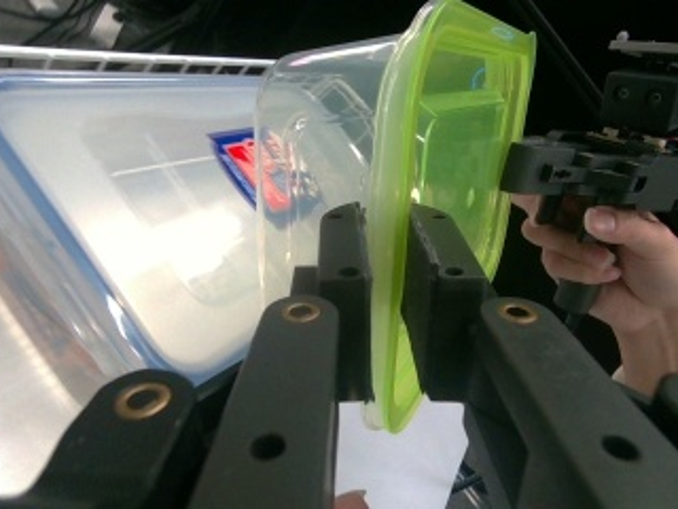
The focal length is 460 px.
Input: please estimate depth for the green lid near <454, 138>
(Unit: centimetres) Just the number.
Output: 19.8
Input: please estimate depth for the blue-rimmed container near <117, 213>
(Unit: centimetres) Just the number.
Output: 15.2
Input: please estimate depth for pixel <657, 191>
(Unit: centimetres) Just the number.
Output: 24.6
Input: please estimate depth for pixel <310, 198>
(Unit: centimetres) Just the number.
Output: 16.8
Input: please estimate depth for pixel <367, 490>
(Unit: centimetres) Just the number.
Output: 49.4
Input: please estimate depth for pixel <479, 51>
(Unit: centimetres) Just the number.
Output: 18.5
